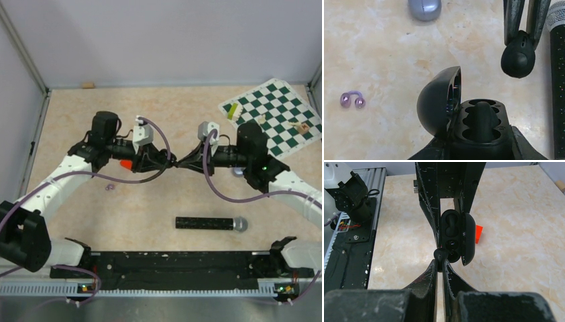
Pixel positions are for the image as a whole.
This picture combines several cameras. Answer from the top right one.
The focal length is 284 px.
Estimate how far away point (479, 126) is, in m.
0.108
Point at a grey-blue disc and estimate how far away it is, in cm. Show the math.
Position in the image: (425, 2)
Endpoints: (408, 1), (440, 1)
Size in pixels = 440 - 408 = 32 px
True size ≈ 4.8 cm
Distance from the camera = focal length · true size / size in pixels = 284 · 4.8 / 32 = 42.6 cm
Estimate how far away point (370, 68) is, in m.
0.391
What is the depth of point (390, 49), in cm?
40.5
